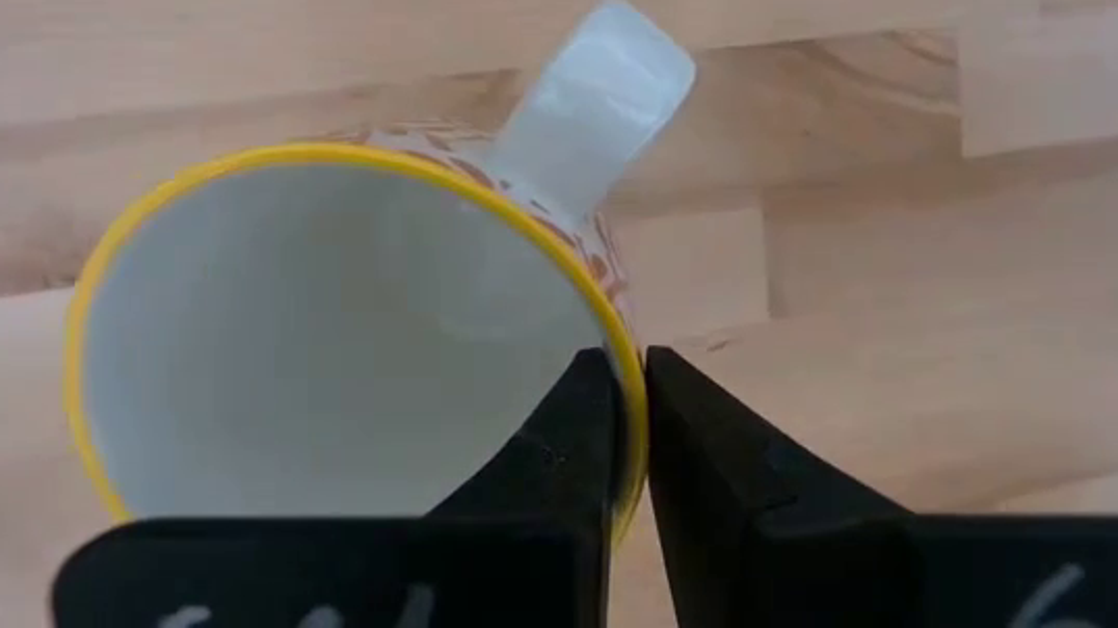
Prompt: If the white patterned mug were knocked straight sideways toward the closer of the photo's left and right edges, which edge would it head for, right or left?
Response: left

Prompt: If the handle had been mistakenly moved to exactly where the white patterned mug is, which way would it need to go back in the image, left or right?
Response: right

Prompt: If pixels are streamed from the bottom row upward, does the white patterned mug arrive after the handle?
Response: no

